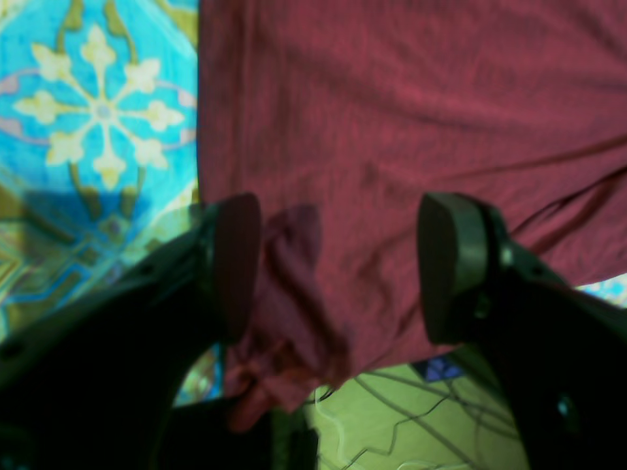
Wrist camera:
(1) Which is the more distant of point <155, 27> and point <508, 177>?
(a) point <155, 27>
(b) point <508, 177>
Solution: b
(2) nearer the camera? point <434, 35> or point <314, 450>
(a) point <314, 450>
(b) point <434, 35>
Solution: b
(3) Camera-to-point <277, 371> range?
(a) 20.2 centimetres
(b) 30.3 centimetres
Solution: a
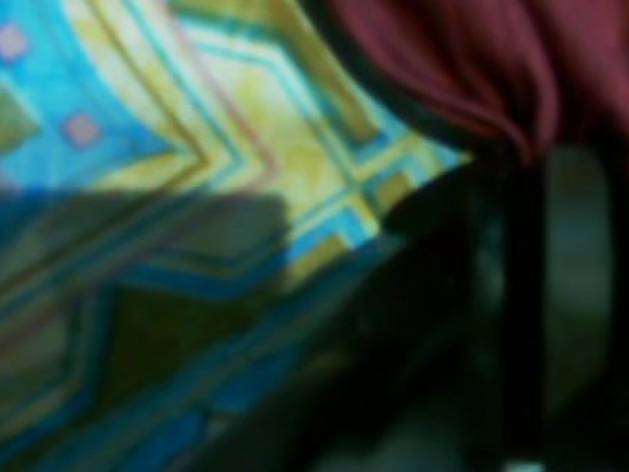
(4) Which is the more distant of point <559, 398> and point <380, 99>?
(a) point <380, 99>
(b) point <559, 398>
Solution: a
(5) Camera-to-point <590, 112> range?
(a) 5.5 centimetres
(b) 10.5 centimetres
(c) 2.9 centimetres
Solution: b
